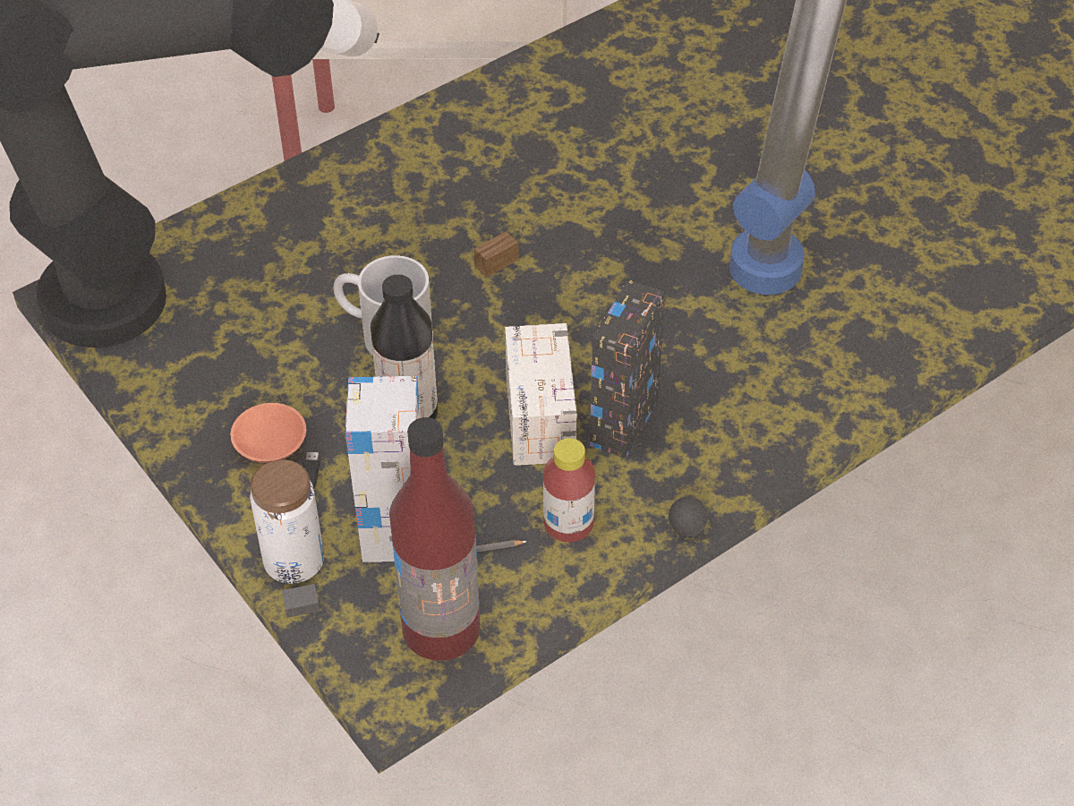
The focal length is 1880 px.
> How much distance lies between the block at pixel <301, 600> and the bowl at pixel <268, 433>, point to point? Use metres. Tell me briefly.
About 0.23 meters.
> Which is the more distant of the bowl at pixel <268, 433> and the point at <437, 578>? Tell me briefly.
The farther one is the bowl at pixel <268, 433>.
> Tell me how far it is between the bottle at pixel <404, 340> and the point at <245, 72>. Use metres. Tell me briefly.
The distance is about 1.56 meters.
> Can you tell how far the block at pixel <301, 600> is from the camera? Use metres. Tell me briefly.
I'd say 1.83 meters.
> What distance is the point at <334, 421> from the camera at? Use metres. Tell me briefly.
1.99 meters.
> hey which is further back, the point at <245, 72> or the point at <506, 246>
Tell me briefly.
The point at <245, 72> sits farther back.
> Tell me the distance between the point at <968, 382> and the point at <334, 421>. Use metres. Tell me briefly.
0.68 meters or so.
> Judging by depth only, is the bottle at pixel <404, 340> nearer to the viewer than the point at <992, 182>? Write 1 for yes and 0 for no.
1
